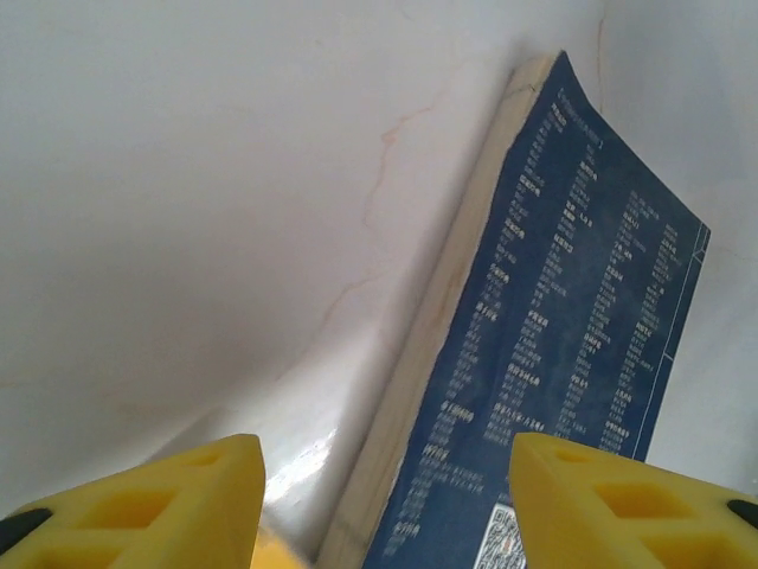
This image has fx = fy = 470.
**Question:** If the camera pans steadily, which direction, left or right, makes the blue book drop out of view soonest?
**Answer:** Left

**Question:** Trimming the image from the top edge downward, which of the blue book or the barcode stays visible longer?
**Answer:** The barcode

